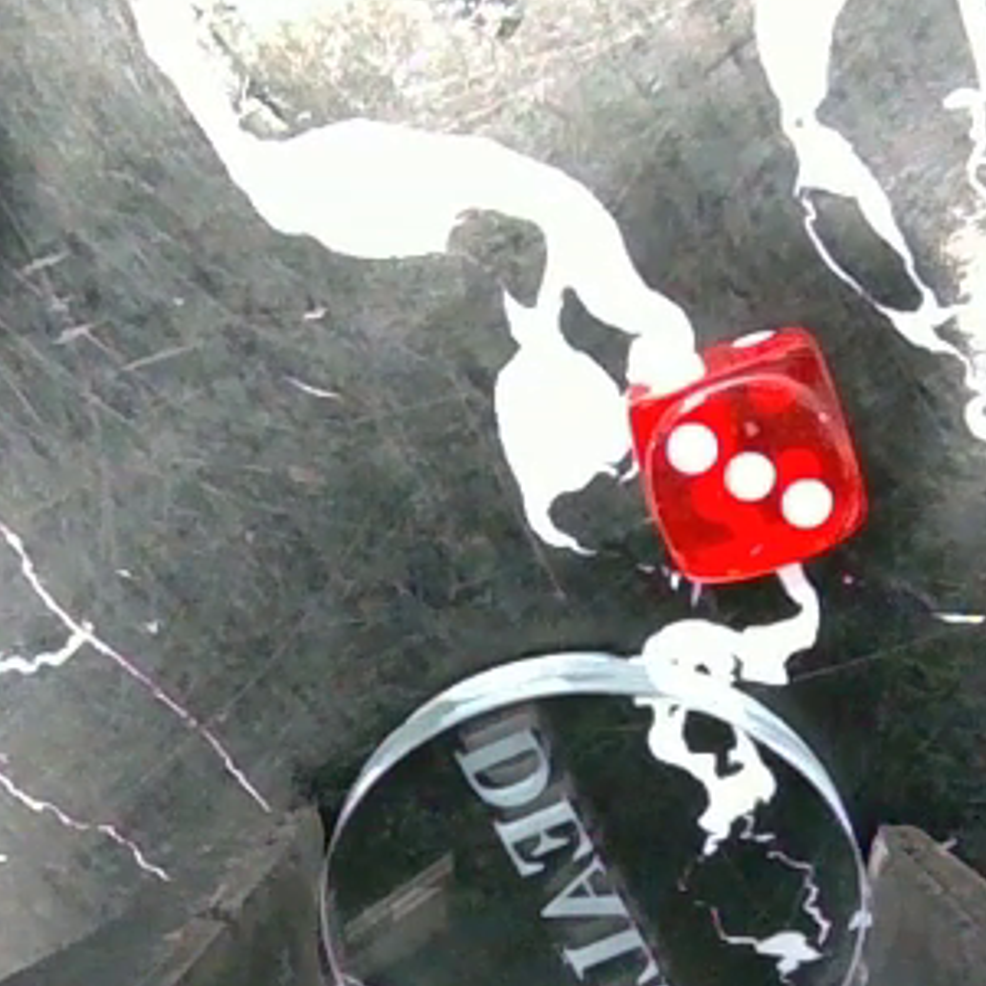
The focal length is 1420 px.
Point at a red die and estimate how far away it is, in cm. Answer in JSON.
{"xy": [738, 437], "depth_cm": 11.7}
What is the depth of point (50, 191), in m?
0.128
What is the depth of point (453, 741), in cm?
14.6
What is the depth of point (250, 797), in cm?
15.1
